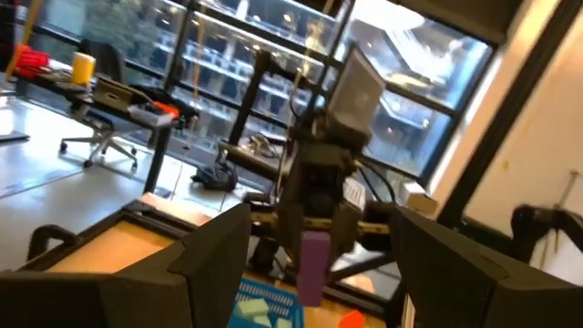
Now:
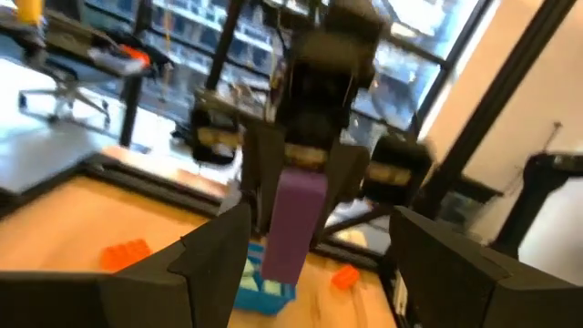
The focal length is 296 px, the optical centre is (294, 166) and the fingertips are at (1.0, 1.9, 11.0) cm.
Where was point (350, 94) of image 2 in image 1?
[340, 180]
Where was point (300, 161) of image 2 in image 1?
[313, 225]
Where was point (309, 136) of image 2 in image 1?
[318, 207]
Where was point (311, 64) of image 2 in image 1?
[313, 164]
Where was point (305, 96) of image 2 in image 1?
[313, 183]
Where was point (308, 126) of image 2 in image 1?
[317, 201]
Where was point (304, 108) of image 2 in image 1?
[313, 190]
